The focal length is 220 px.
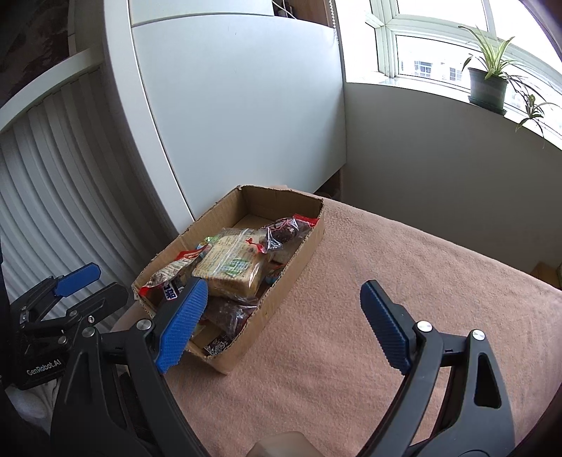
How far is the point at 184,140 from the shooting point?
0.290 metres

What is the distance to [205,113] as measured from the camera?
0.302m

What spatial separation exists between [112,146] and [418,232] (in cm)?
55.2

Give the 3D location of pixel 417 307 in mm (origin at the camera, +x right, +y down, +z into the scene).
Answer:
(166, 104, 212)

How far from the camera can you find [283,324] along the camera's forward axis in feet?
0.757

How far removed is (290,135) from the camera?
48.6cm

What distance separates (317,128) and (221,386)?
609 mm

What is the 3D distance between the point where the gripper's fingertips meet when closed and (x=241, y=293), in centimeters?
10.5

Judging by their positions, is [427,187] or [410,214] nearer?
[427,187]

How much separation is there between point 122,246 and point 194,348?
11.93 inches

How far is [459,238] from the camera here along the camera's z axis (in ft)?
1.975

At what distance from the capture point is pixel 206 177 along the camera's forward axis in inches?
13.68

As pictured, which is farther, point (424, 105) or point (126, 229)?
point (424, 105)

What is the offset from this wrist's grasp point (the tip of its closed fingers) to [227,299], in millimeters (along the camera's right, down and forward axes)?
(-61, 48, 93)

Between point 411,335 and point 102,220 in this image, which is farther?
point 102,220

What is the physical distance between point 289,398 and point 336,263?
0.187 meters

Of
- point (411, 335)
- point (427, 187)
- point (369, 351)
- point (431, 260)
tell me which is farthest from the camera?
point (427, 187)

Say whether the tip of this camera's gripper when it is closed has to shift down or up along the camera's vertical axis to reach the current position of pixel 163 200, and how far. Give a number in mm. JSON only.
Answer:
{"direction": "up", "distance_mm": 68}

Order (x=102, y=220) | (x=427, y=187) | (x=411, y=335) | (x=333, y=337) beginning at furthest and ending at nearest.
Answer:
(x=427, y=187) > (x=102, y=220) > (x=333, y=337) > (x=411, y=335)

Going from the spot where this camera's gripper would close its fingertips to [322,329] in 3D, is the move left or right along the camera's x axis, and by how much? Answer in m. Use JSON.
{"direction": "right", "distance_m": 0.045}

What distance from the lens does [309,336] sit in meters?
0.214

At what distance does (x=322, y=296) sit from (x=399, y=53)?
1436 mm

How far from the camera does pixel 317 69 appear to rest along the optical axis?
474 millimetres

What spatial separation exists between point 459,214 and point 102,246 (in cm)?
101.4

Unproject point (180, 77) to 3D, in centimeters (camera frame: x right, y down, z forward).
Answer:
(-15.0, -21.2, 24.0)

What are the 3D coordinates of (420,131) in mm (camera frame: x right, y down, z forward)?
(427, -281, 527)

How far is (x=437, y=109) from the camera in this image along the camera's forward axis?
44.9 centimetres
